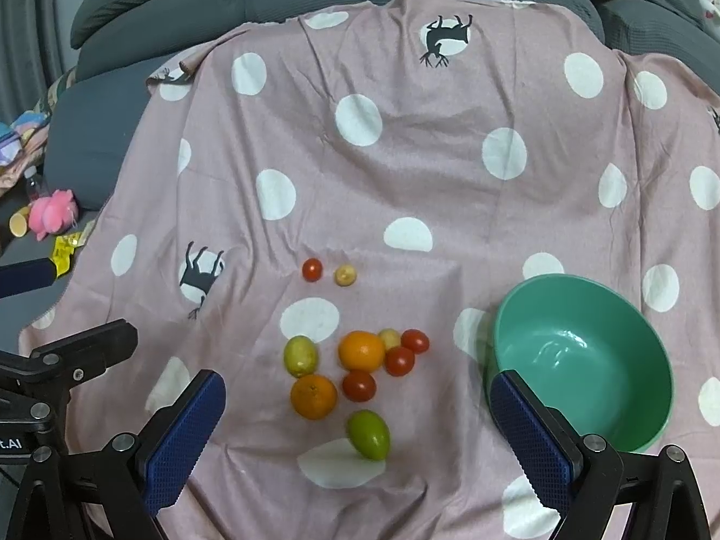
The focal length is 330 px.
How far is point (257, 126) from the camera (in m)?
0.429
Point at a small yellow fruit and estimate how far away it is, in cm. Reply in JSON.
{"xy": [391, 337], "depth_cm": 33.3}
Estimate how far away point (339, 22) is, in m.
0.382
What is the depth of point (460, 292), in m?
0.362
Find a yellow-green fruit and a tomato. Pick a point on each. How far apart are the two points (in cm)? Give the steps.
Yellow-green fruit: pixel (301, 354), depth: about 31.0 cm
Tomato: pixel (358, 386), depth: about 28.9 cm
Difference in the image plane: about 6.0 cm
Depth difference = 31.0 - 28.9 = 2.1 cm
Distance = sqrt(difference in the image plane^2 + depth difference^2) = sqrt(6.0^2 + 2.1^2) = 6.4 cm
